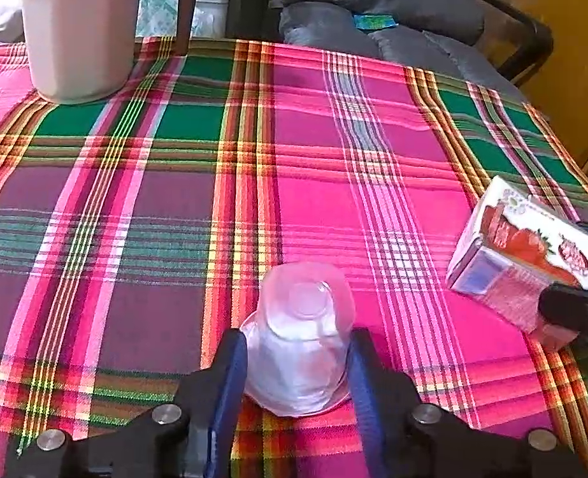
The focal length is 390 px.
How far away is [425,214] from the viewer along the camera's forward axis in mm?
190

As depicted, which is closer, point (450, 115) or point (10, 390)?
point (10, 390)

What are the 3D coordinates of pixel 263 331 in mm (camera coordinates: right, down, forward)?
(-9, 27, 114)

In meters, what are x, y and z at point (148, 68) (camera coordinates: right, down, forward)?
(-0.102, -0.119, 0.242)

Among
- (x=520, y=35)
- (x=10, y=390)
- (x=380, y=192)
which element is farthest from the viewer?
(x=520, y=35)

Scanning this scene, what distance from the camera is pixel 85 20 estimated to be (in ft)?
0.556

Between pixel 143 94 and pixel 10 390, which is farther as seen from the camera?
pixel 143 94

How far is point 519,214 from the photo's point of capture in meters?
0.155

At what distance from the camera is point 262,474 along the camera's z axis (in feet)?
0.334

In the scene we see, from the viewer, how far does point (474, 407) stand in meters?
0.125

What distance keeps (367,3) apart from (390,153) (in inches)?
19.98

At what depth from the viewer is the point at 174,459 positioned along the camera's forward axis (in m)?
0.065

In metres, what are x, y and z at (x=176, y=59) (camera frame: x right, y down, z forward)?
(-0.086, -0.131, 0.256)

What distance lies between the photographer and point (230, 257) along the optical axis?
15.3cm

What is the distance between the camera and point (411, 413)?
7.6 centimetres

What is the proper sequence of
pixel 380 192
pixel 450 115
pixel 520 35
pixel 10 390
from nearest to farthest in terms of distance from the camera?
pixel 10 390
pixel 380 192
pixel 450 115
pixel 520 35

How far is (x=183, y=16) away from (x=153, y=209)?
13.1 centimetres

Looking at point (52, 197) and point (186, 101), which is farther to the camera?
point (186, 101)

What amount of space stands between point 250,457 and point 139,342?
5.3cm

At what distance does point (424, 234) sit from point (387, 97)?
136mm

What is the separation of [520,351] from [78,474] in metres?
0.164

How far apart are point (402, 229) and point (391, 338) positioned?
0.195 feet

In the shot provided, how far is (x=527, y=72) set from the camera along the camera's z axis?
0.601 meters
